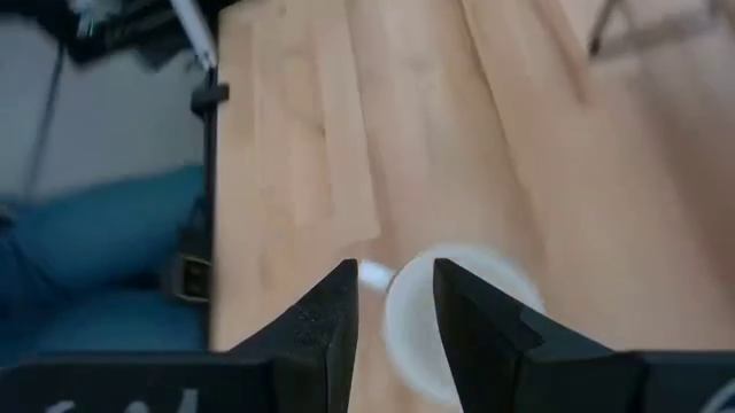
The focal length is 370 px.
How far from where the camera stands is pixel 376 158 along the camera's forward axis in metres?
0.399

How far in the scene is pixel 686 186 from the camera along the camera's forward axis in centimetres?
30.5

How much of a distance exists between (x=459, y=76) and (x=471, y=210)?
153 mm

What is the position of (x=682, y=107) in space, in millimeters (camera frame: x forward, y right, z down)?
(325, 279, -89)

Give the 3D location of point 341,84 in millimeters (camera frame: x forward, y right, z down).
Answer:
(447, -28, -149)

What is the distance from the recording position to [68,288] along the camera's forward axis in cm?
57.5

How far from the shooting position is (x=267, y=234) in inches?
16.10

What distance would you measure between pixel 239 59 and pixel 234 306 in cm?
33.7

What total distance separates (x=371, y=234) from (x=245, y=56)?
12.76 inches

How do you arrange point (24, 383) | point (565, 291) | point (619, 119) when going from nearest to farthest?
1. point (24, 383)
2. point (565, 291)
3. point (619, 119)

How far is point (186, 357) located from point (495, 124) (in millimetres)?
380

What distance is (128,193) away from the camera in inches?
22.37

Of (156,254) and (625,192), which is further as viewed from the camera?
(156,254)

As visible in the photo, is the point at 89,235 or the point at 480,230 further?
the point at 89,235

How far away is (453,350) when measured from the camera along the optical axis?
0.297 feet

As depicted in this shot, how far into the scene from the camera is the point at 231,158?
0.460m

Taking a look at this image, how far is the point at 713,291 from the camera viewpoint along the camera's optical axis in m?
0.277
